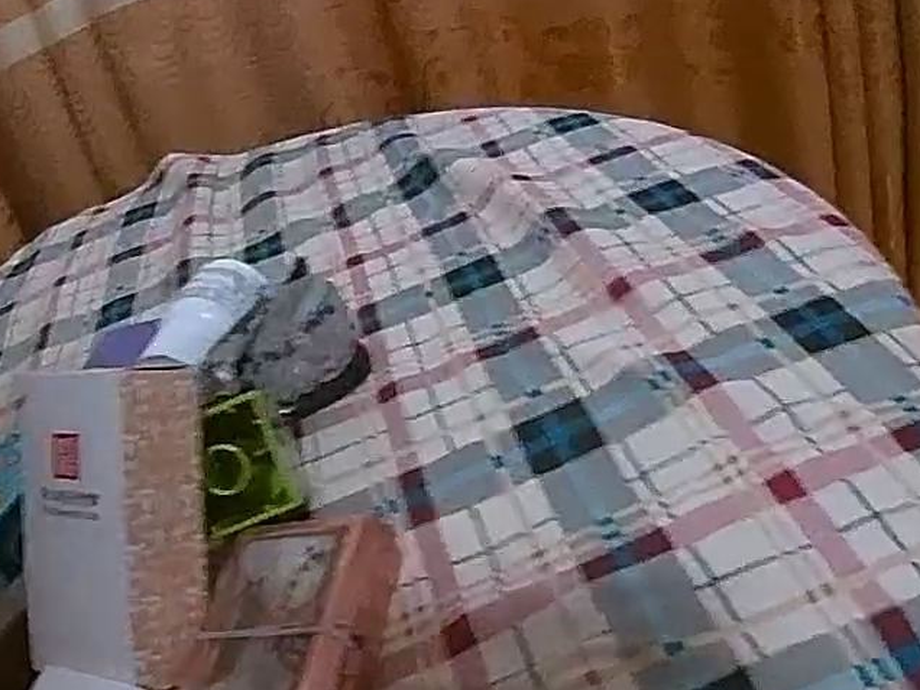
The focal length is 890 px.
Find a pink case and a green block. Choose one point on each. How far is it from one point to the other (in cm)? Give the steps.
Pink case: pixel (303, 637), depth: about 18.7 cm
Green block: pixel (245, 469), depth: about 21.7 cm
Difference across the image: about 4.3 cm
Depth difference = 21.7 - 18.7 = 3.0 cm
Distance = sqrt(difference across the image^2 + depth difference^2) = sqrt(4.3^2 + 3.0^2) = 5.2 cm
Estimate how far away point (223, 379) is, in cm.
25.8
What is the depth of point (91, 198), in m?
0.647
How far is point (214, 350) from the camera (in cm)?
27.3
